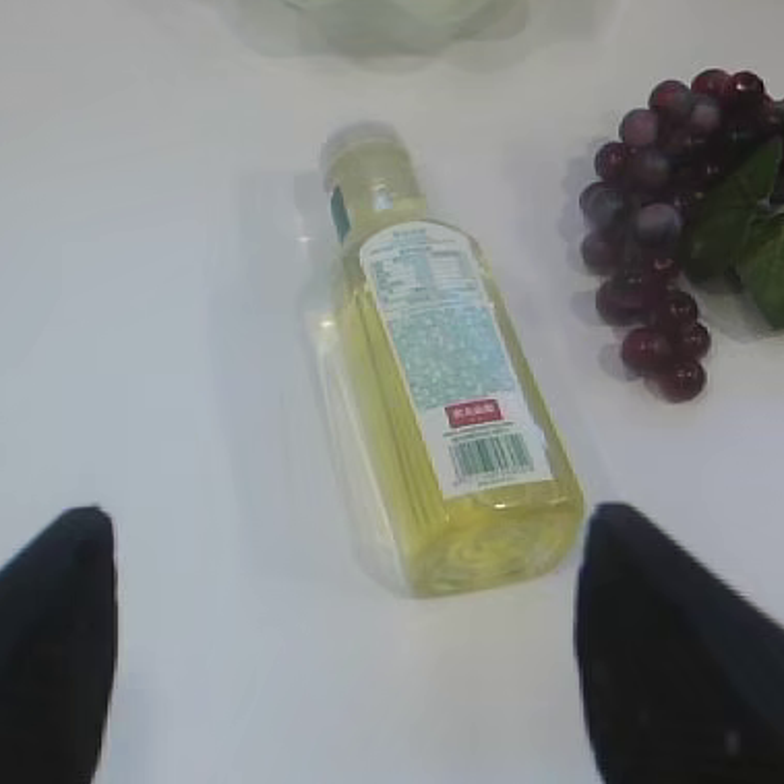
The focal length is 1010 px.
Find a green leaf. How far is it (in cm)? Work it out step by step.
Pixel: (714, 243)
Edges: (691, 278), (776, 138)
Span in the image = sqrt((776 - 691)^2 + (278 - 138)^2) = 164 px
Actual span: about 6.7 cm
Distance = focal length * actual span / span in the image = 1010 * 6.7 / 164 = 41.3 cm
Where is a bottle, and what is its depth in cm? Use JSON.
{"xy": [466, 456], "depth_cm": 33.1}
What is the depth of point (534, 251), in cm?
47.1
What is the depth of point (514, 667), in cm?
35.1
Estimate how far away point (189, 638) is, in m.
0.353
